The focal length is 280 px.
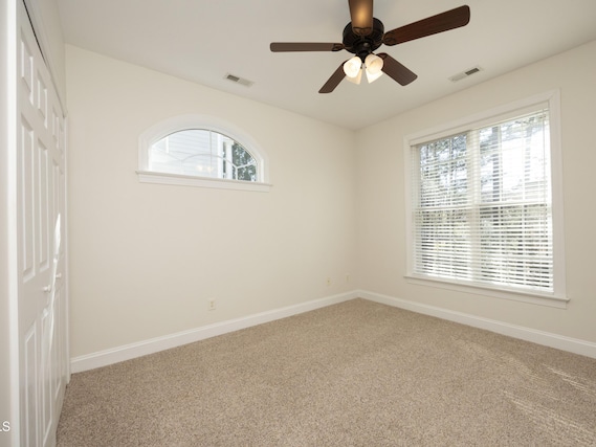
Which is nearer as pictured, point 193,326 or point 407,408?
point 407,408

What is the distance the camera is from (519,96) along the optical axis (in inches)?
110

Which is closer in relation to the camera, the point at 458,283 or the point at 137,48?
the point at 137,48

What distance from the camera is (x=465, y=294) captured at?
3.25m

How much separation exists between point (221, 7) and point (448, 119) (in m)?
2.78

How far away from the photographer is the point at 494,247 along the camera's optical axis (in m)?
3.02

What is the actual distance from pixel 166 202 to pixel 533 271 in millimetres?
3805

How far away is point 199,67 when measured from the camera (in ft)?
9.25

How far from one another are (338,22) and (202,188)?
6.73 ft

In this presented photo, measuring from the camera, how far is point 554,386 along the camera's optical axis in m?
1.95

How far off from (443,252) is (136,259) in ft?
11.5

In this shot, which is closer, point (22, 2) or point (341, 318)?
point (22, 2)

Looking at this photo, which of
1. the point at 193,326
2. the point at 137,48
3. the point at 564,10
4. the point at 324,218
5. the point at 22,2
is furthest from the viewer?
the point at 324,218

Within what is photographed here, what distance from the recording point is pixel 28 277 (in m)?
1.20

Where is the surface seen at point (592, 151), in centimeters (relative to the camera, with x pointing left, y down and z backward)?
(-262, -64, -236)

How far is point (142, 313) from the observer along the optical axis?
2765 mm

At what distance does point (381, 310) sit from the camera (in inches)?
151

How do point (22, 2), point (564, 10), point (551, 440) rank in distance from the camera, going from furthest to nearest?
point (564, 10)
point (551, 440)
point (22, 2)

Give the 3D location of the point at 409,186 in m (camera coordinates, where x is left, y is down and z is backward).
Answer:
(-1.56, -0.51, -3.82)

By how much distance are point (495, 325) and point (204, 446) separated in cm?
304

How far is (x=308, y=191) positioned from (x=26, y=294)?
3265mm

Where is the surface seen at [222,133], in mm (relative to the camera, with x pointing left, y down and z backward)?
(883, -1069, -3362)

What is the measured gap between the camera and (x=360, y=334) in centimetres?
304
